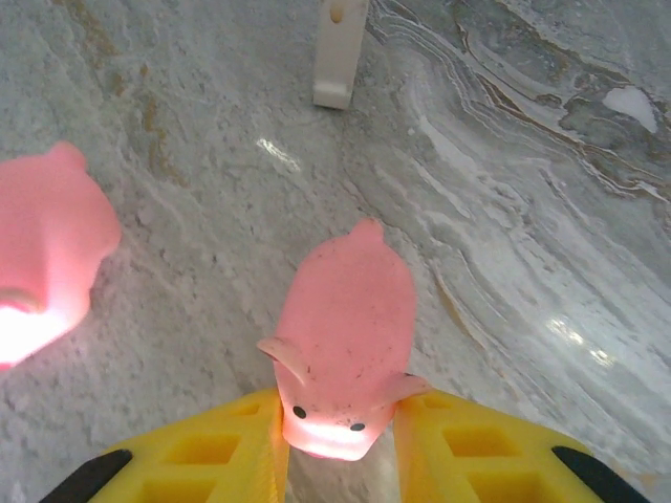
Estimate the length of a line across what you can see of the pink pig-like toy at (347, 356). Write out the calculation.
Actual size ~ 4.2 cm
Edge pixels: (317, 247), (372, 444)
Size in pixels = sqrt((372 - 317)**2 + (444 - 247)**2) = 205 px
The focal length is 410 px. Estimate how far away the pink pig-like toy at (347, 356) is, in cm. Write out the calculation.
Depth = focal length * actual size / size in pixels = 410 * 4.2 / 205 = 8.4 cm
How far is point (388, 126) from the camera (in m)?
0.134
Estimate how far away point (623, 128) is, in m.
0.147
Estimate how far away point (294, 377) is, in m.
0.076
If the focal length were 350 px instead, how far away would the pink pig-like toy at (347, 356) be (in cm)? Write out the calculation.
Depth = focal length * actual size / size in pixels = 350 * 4.2 / 205 = 7.2 cm
